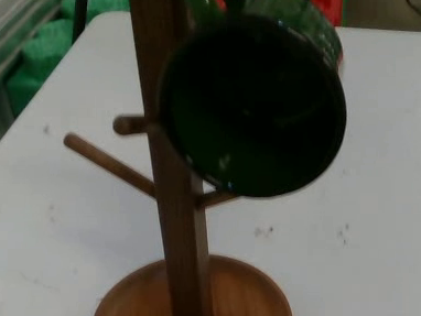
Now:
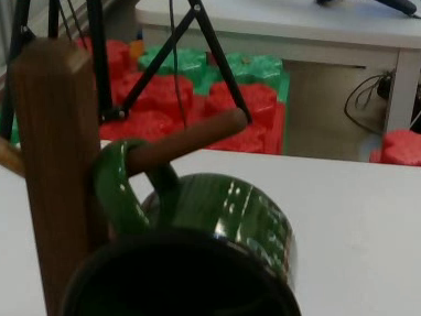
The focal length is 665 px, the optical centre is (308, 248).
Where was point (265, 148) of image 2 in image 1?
hidden
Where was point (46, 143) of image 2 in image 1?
out of view
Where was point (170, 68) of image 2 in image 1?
out of view
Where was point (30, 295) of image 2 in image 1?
[114, 146]
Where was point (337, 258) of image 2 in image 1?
[389, 118]
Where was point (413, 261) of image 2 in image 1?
out of view
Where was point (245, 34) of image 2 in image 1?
out of view
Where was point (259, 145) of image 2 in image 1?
hidden
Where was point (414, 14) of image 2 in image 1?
out of view
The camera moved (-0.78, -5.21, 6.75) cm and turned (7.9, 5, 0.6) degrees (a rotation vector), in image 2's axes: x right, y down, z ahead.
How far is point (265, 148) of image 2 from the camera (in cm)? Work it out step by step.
Match in image 1: hidden, so can't triangulate
Depth by eye ≈ 111.0 cm
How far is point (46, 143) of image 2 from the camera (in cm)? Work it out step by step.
Match in image 1: out of view, so can't triangulate
Depth by eye ≈ 23.6 cm
